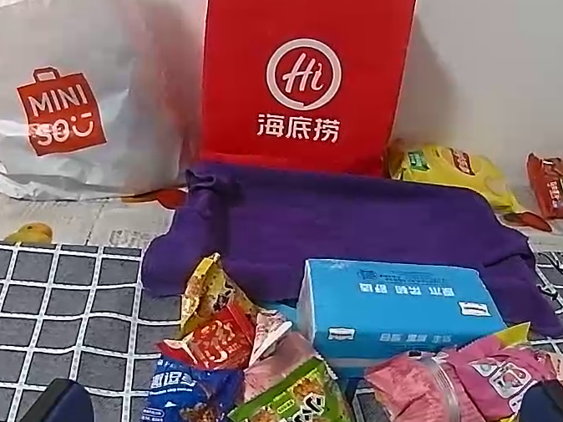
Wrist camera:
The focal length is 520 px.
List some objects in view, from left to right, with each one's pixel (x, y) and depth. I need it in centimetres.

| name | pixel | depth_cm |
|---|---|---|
| yellow snack bag | [207, 292] | 38.2 |
| red snack packet | [225, 340] | 36.9 |
| purple cloth | [264, 225] | 56.5 |
| pink snack packet | [271, 326] | 37.3 |
| pink snack packet | [292, 349] | 35.2 |
| blue cardboard box | [359, 315] | 37.2 |
| yellow snack bag | [434, 164] | 66.9 |

